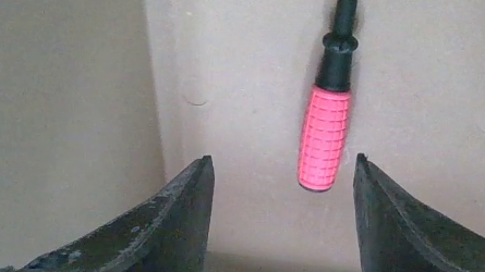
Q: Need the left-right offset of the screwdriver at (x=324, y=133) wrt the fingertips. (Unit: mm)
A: right by 19 mm
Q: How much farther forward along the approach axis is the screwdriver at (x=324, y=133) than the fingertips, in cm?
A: approximately 5.4 cm
